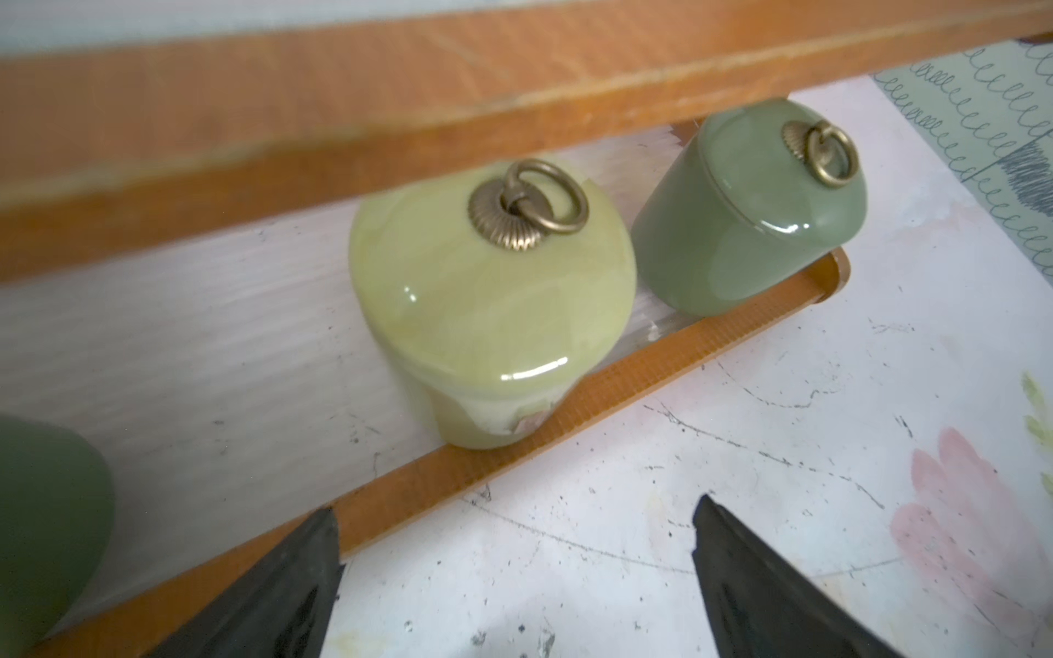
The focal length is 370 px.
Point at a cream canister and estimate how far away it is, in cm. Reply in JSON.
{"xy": [490, 296], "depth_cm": 8.7}
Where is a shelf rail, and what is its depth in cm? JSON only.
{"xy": [341, 114], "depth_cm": 3.8}
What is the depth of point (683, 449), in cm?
20.3
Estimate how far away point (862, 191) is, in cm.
14.8
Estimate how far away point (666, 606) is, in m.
0.174
